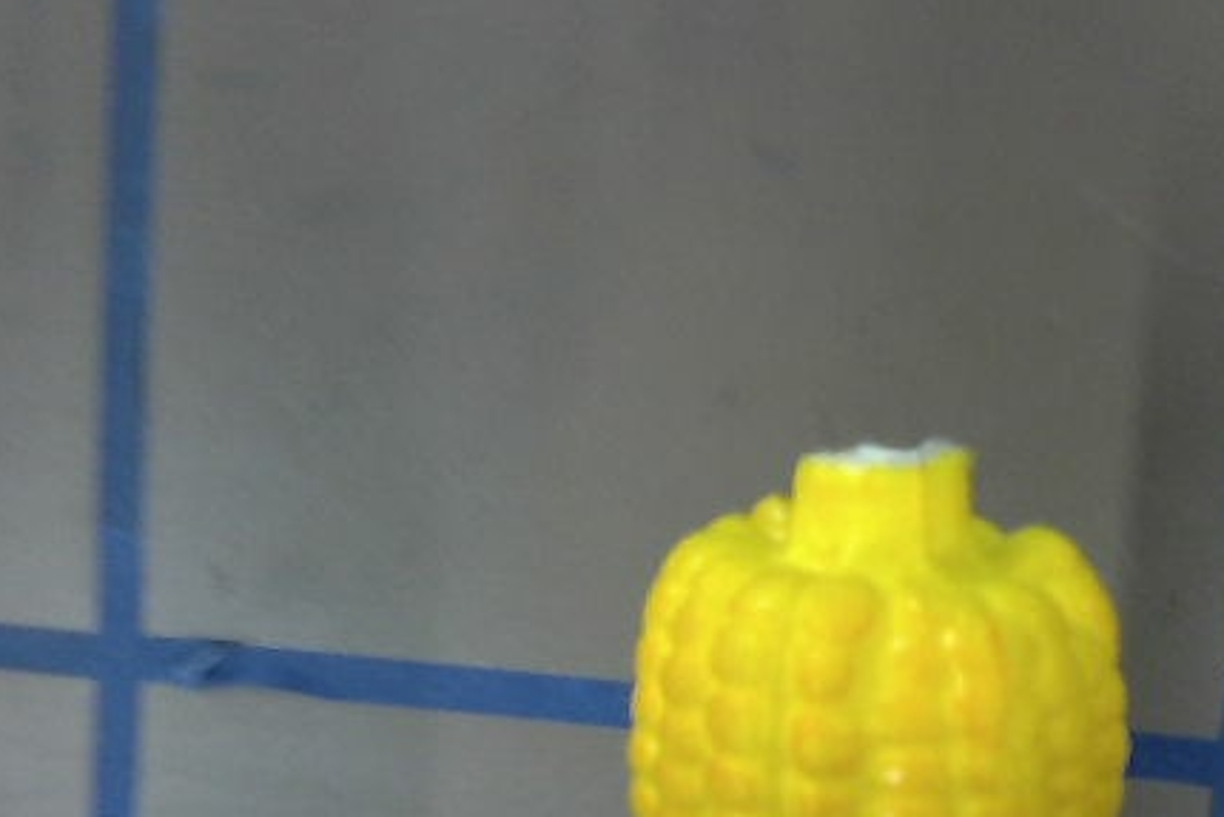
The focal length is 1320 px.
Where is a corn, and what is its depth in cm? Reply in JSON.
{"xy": [880, 744], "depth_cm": 11.2}
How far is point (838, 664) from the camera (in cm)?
11.3
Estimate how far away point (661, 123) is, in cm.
26.6
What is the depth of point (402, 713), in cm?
27.7
